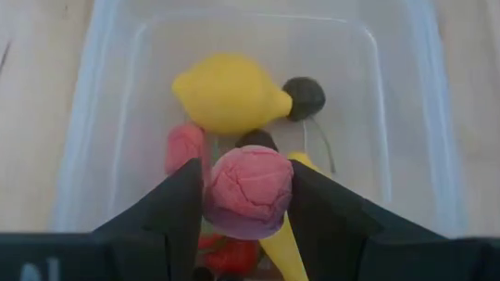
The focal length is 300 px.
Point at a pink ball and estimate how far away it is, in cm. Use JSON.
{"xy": [248, 190], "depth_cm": 9.1}
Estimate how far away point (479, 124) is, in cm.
18.4
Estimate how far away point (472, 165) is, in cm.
17.7
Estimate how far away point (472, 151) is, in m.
0.18
